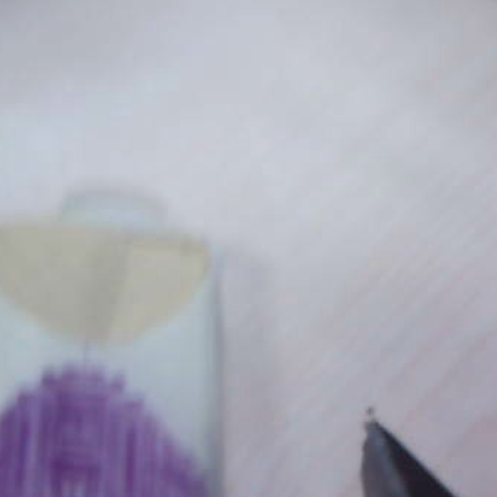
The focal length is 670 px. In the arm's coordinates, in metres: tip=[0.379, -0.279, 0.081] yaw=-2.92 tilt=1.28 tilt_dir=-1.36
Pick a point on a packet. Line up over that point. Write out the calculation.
Packet: pixel (80, 410)
Where the gripper would land: (105, 489)
Error right in the picture ≈ -0.005 m
Error up in the picture ≈ 0.012 m
Picture right, in the arm's axes = (cos(yaw), sin(yaw)) = (cos(-2.92), sin(-2.92)) = (-0.976, -0.220)
Picture up, in the arm's axes = (-sin(yaw), cos(yaw)) = (0.220, -0.976)
Move = error right × picture right + error up × picture up = -0.005 × (-0.976, -0.220) + 0.012 × (0.220, -0.976) = (0.008, -0.011) m
New position = tip + move = (0.379, -0.279) + (0.008, -0.011) = (0.387, -0.290) m
Length of the move = √(0.008² + (-0.011)²) = 0.014 m
Lined up before the move (within 0.02 m)? 0.014 < 0.02, so yes
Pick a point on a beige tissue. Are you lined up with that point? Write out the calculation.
Beige tissue: pixel (92, 280)
Where the gripper would land: (105, 489)
Error right in the picture ≈ -0.006 m
Error up in the picture ≈ 0.039 m
Picture right, in the arm's axes = (cos(yaw), sin(yaw)) = (cos(-2.92), sin(-2.92)) = (-0.976, -0.220)
Picture up, in the arm's axes = (-sin(yaw), cos(yaw)) = (0.220, -0.976)
Move = error right × picture right + error up × picture up = -0.006 × (-0.976, -0.220) + 0.039 × (0.220, -0.976) = (0.014, -0.037) m
New position = tip + move = (0.379, -0.279) + (0.014, -0.037) = (0.393, -0.316) m
Length of the move = √(0.014² + (-0.037)²) = 0.040 m
Lined up (within 0.02 m)? 0.040 ≥ 0.02, so no
